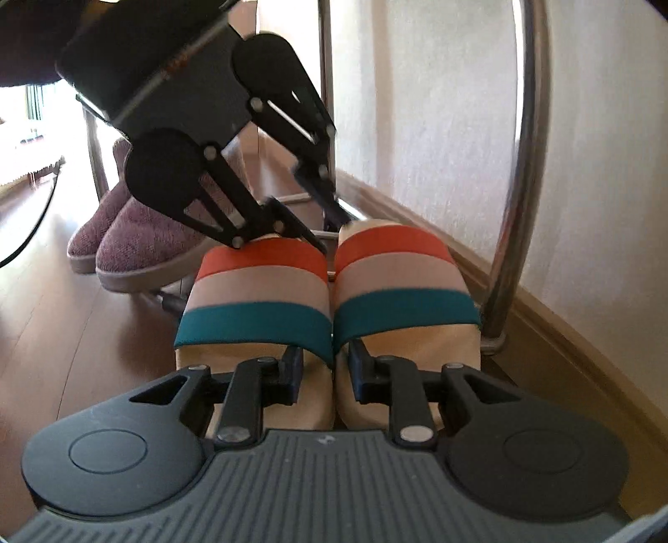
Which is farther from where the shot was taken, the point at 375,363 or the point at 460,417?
the point at 375,363

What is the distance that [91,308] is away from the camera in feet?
1.035

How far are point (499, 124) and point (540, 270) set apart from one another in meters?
0.130

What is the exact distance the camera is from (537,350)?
0.212 meters

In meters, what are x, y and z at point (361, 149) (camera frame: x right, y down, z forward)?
(0.050, -0.199, 0.474)

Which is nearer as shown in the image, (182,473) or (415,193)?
(182,473)

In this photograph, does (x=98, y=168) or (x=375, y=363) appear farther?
(x=98, y=168)

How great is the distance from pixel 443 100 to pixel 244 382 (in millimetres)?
325

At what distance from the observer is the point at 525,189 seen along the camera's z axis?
160 mm

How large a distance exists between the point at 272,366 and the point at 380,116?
405 millimetres

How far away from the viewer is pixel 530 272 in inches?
9.03

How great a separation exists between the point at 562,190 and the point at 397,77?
256 mm

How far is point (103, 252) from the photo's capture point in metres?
0.240

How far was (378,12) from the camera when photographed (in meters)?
0.307

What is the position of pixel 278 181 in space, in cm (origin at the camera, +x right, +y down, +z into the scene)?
(-12.2, -21.8, 70.8)

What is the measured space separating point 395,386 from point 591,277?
20.2 centimetres

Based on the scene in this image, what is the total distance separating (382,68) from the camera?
1.168ft

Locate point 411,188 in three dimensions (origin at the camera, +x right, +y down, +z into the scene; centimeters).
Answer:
(10.3, -10.9, 37.9)

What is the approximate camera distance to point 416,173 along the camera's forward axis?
0.361 metres

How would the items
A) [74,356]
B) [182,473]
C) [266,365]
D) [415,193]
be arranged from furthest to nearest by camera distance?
[415,193]
[74,356]
[266,365]
[182,473]

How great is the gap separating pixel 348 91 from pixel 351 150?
104mm

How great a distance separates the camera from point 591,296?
17.3cm

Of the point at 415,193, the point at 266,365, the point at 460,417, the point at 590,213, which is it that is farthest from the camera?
the point at 415,193
